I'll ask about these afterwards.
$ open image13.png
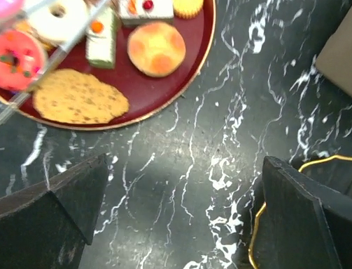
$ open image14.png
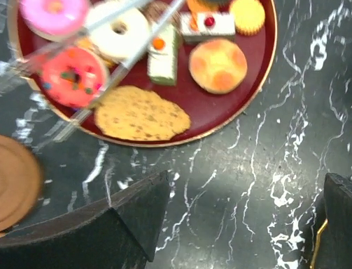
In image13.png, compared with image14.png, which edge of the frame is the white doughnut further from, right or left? right
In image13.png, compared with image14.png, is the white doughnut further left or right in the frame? left
